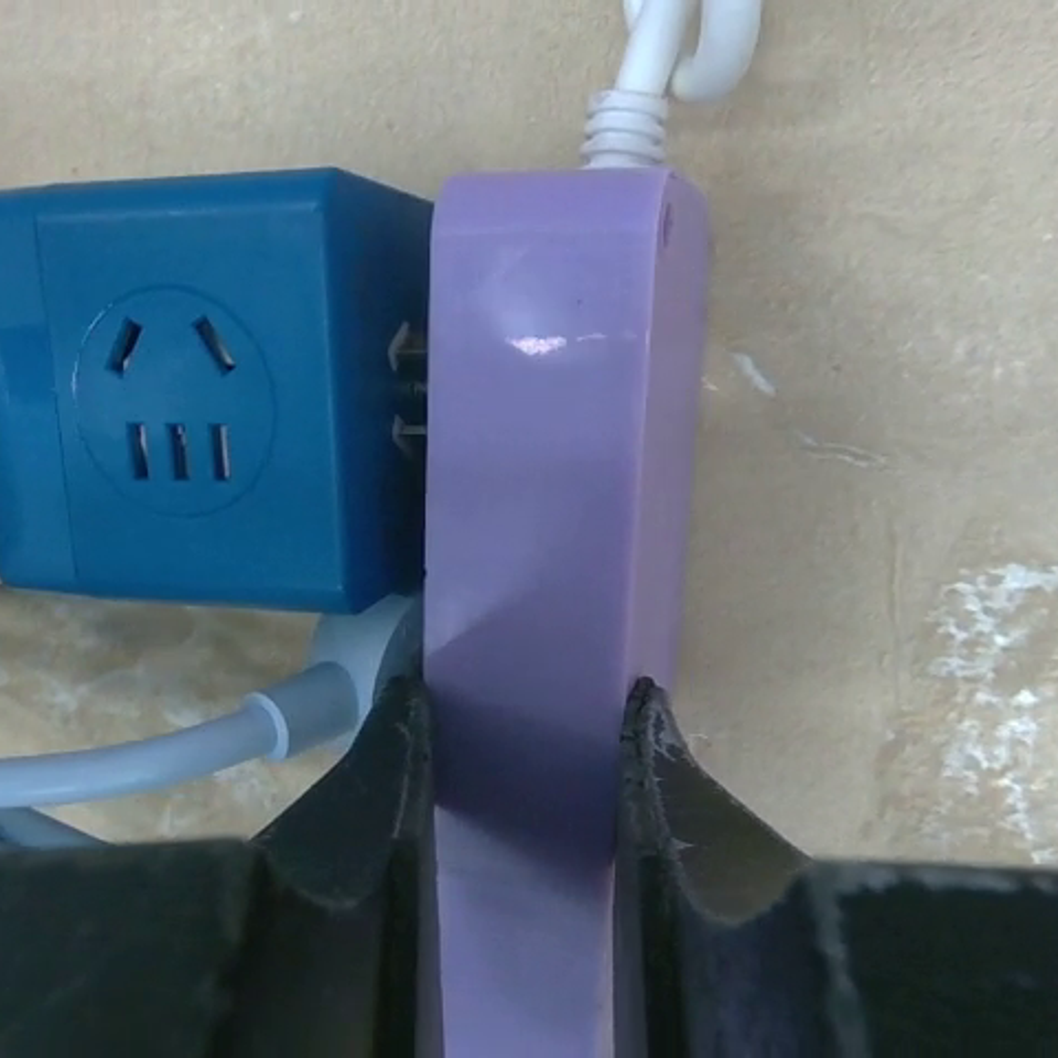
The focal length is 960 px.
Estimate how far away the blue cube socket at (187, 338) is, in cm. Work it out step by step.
True size ≈ 5.7 cm
Edge pixels: (181, 601), (191, 180)
Size in pixels = sqrt((191 - 181)^2 + (601 - 180)^2) = 421 px
Depth = focal length * true size / size in pixels = 960 * 5.7 / 421 = 13.0 cm
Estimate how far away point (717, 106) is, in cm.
16.0
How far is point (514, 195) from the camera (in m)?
0.118
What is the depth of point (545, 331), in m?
0.118
